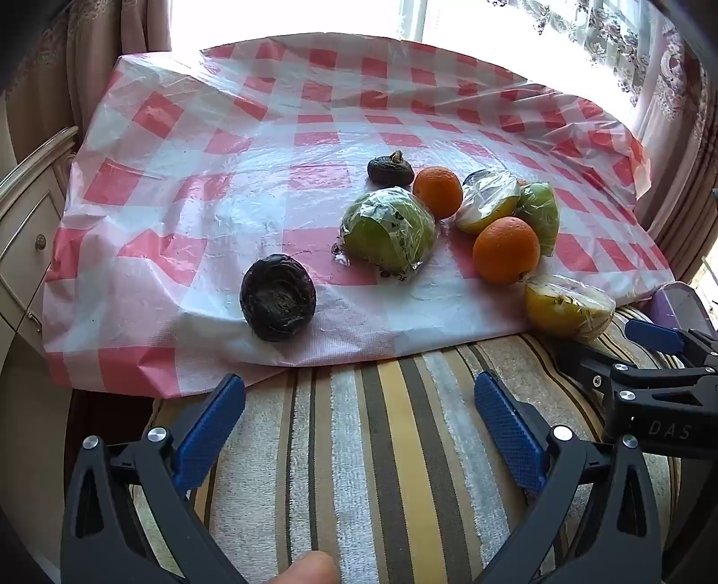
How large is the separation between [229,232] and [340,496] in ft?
0.581

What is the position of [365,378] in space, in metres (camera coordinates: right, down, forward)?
(0.002, 0.036, 0.120)

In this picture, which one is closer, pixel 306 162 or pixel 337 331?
pixel 337 331

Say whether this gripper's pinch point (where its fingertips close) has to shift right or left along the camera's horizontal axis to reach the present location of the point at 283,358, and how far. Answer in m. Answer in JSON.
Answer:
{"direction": "left", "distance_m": 0.035}

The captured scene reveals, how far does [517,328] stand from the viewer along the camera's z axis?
145 mm

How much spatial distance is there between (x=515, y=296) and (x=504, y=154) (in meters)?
0.319

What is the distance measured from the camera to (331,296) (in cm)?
14.9

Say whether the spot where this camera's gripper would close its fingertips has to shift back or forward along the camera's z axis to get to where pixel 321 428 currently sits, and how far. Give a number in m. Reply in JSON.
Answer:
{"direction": "back", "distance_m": 0.029}

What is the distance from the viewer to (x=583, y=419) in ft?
0.279

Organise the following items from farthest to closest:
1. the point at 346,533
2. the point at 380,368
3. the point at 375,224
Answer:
the point at 375,224 > the point at 380,368 > the point at 346,533

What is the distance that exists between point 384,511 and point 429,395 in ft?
0.172

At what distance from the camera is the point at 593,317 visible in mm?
101

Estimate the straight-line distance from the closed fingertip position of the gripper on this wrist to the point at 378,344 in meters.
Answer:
0.016

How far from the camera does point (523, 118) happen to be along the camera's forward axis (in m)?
0.460

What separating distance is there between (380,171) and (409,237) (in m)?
0.105

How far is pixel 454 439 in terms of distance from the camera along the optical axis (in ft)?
0.298

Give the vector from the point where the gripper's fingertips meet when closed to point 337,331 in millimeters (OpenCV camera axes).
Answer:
(-11, -19, 5)

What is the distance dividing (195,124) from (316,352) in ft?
1.095

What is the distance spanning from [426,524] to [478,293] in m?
0.133

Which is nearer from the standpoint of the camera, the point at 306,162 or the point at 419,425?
the point at 419,425

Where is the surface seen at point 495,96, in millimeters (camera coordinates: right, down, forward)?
(318, -473, 463)

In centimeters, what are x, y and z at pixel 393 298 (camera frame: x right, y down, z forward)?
(1.8, 0.0, 15.3)

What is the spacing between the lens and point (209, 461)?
7.0 centimetres

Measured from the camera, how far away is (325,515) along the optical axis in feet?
0.239

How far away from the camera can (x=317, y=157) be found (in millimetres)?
265

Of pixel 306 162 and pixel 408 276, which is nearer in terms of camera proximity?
pixel 408 276

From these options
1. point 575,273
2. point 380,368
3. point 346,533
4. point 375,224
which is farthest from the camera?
point 575,273
